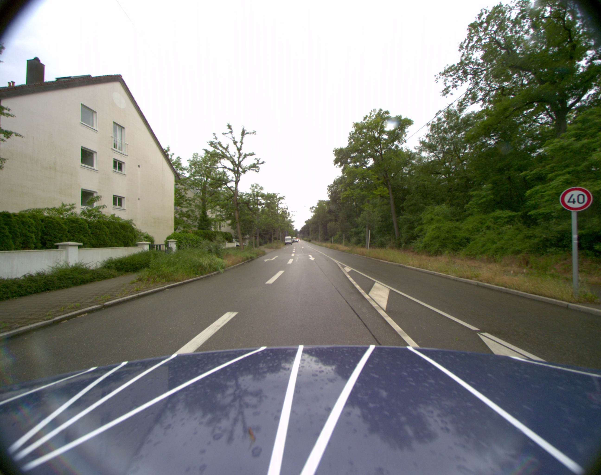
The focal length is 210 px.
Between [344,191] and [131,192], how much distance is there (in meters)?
22.5

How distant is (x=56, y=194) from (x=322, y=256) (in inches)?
694

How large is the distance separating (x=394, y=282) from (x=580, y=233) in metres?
8.82

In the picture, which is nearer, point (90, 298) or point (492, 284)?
point (90, 298)

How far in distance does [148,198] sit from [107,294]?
1499 cm

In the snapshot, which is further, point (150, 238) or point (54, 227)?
point (150, 238)

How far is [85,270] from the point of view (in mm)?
8478

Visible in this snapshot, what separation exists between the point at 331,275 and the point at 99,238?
34.4 ft

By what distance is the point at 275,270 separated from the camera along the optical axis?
36.7 feet

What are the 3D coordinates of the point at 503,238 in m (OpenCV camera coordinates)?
(12.65, -0.11, 13.26)

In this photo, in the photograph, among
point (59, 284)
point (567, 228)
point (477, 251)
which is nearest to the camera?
point (59, 284)

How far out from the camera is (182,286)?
757cm

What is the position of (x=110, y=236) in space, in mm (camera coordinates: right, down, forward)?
(-9144, -137, 10091)

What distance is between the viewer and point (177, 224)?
25.9 metres

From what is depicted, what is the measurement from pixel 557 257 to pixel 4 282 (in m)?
20.2

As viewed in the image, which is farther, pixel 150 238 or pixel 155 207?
pixel 155 207

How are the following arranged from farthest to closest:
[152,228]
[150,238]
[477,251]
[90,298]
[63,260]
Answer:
1. [152,228]
2. [150,238]
3. [477,251]
4. [63,260]
5. [90,298]

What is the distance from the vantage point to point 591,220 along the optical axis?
904cm

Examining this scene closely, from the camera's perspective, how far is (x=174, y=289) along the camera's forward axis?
23.5 feet

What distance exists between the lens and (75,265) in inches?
316

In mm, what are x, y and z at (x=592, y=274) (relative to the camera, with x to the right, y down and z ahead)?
(11884, 1399, 8619)

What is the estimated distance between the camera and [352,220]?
174 ft

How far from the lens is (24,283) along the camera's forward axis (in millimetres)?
6141
